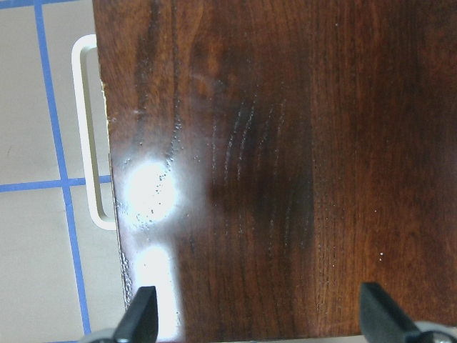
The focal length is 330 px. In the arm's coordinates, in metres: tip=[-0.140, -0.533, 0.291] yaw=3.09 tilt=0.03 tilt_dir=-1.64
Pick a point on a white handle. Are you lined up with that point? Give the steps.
White handle: at (86, 43)
Where the gripper would land: (247, 240)
Offset right in the picture ≈ -0.129 m
Offset up in the picture ≈ 0.159 m
Picture right, in the arm's axes = (cos(yaw), sin(yaw)) = (cos(3.09), sin(3.09)) = (-0.999, 0.052)
Picture up, in the arm's axes = (-sin(yaw), cos(yaw)) = (-0.052, -0.999)
Move = offset right × picture right + offset up × picture up = -0.129 × (-0.999, 0.052) + 0.159 × (-0.052, -0.999) = (0.121, -0.166) m
Target = tip + move = (-0.140, -0.533) + (0.121, -0.166) = (-0.019, -0.699) m
Length of the move = √(0.121² + (-0.166)²) = 0.205 m
Lined up (within 0.02 m)? 0.205 ≥ 0.02, so no
